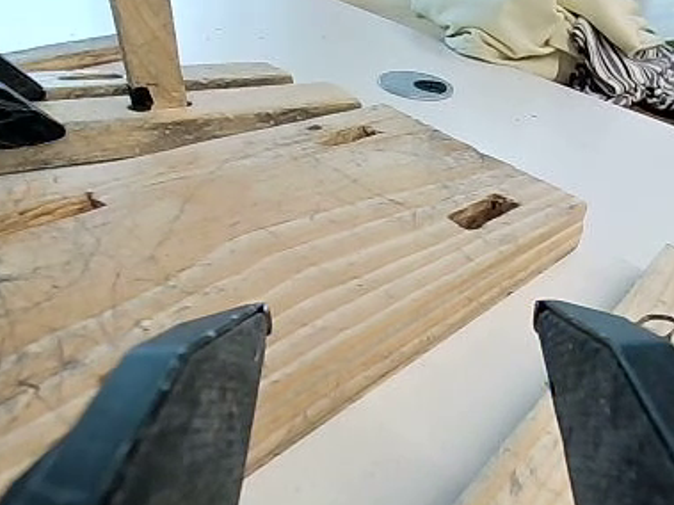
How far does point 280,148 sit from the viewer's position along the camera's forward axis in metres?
0.262

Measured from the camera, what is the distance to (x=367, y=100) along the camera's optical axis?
412mm

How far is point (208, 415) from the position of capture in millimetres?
77

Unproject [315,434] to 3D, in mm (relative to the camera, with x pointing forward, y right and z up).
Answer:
(160, -6, -55)

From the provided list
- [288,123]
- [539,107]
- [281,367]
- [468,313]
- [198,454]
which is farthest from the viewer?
[539,107]

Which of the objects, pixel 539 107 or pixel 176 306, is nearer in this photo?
pixel 176 306

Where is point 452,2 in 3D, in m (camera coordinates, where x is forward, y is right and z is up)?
(0.531, 0.111, 0.236)

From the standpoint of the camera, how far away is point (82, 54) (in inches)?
15.40

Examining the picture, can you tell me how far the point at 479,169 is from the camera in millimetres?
263

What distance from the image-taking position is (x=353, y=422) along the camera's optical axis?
0.541 feet

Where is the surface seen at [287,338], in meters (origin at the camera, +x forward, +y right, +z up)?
(0.158, -0.014, -0.025)

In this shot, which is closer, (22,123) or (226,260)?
(226,260)

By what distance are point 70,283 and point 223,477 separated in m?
0.111

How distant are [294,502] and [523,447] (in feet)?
0.208

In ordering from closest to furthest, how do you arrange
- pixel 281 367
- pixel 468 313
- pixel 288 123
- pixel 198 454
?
pixel 198 454, pixel 281 367, pixel 468 313, pixel 288 123

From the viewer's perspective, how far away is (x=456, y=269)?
194 mm

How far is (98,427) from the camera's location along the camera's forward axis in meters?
0.062

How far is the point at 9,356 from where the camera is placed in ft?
0.479

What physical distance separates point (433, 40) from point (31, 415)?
53.1 cm

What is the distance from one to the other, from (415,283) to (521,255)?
58mm

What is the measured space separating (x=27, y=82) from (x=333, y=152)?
159mm

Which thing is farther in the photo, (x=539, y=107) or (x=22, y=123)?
(x=539, y=107)

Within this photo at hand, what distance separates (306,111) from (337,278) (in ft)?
0.558
